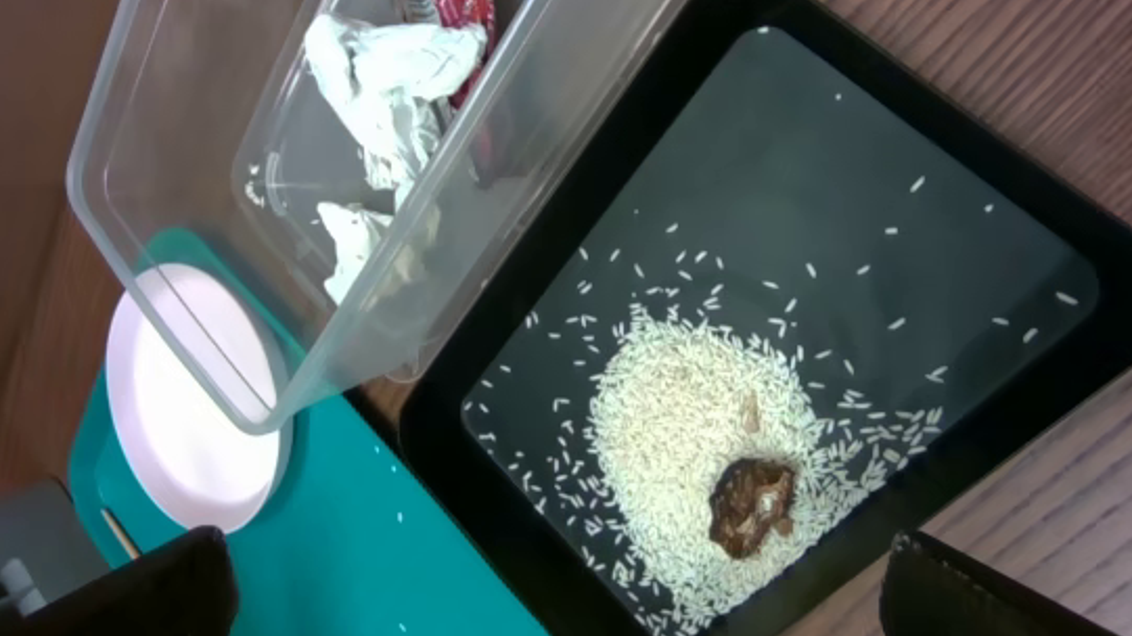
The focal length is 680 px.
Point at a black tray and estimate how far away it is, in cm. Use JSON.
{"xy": [1112, 268], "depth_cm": 22.9}
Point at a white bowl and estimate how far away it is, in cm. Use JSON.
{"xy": [210, 467], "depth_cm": 48.4}
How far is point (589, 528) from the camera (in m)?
0.34
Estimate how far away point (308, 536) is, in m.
0.45
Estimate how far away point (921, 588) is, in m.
0.09
